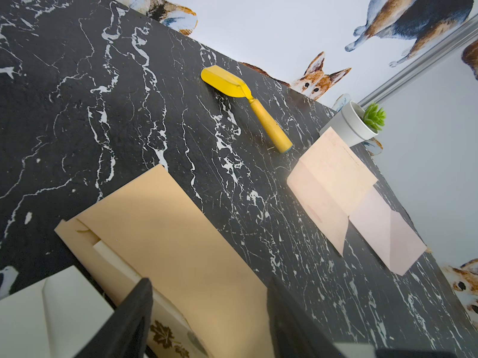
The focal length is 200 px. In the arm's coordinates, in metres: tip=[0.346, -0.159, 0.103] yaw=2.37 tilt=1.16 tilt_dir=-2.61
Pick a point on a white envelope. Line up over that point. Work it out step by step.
White envelope: at (46, 321)
Going straight down, the gripper lands at: (152, 303)
Offset right in the picture ≈ -0.065 m
Offset up in the picture ≈ -0.013 m
Picture right, in the arm's axes = (cos(yaw), sin(yaw)) = (cos(2.37), sin(2.37)) = (-0.717, 0.697)
Picture up, in the arm's axes = (-sin(yaw), cos(yaw)) = (-0.697, -0.717)
Move = offset right × picture right + offset up × picture up = -0.065 × (-0.717, 0.697) + (-0.013) × (-0.697, -0.717) = (0.056, -0.036) m
New position = tip + move = (0.346, -0.159) + (0.056, -0.036) = (0.402, -0.195) m
Length of the move = √(0.056² + (-0.036)²) = 0.067 m
Lined up to begin with (within 0.02 m)? 0.067 ≥ 0.02, so no
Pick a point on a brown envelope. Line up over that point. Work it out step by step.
Brown envelope: at (148, 220)
Going straight down, the gripper lands at: (152, 303)
Offset right in the picture ≈ -0.015 m
Offset up in the picture ≈ 0.061 m
Picture right, in the arm's axes = (cos(yaw), sin(yaw)) = (cos(2.37), sin(2.37)) = (-0.717, 0.697)
Picture up, in the arm's axes = (-sin(yaw), cos(yaw)) = (-0.697, -0.717)
Move = offset right × picture right + offset up × picture up = -0.015 × (-0.717, 0.697) + 0.061 × (-0.697, -0.717) = (-0.032, -0.054) m
New position = tip + move = (0.346, -0.159) + (-0.032, -0.054) = (0.314, -0.213) m
Length of the move = √((-0.032)² + (-0.054)²) = 0.063 m
Lined up to begin with (within 0.02 m)? 0.063 ≥ 0.02, so no
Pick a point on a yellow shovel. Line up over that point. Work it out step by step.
Yellow shovel: at (215, 76)
Going straight down, the gripper lands at: (152, 303)
Offset right in the picture ≈ 0.048 m
Offset up in the picture ≈ 0.308 m
Picture right, in the arm's axes = (cos(yaw), sin(yaw)) = (cos(2.37), sin(2.37)) = (-0.717, 0.697)
Picture up, in the arm's axes = (-sin(yaw), cos(yaw)) = (-0.697, -0.717)
Move = offset right × picture right + offset up × picture up = 0.048 × (-0.717, 0.697) + 0.308 × (-0.697, -0.717) = (-0.249, -0.187) m
New position = tip + move = (0.346, -0.159) + (-0.249, -0.187) = (0.097, -0.346) m
Length of the move = √((-0.249)² + (-0.187)²) = 0.311 m
Lined up to begin with (within 0.02 m)? 0.311 ≥ 0.02, so no
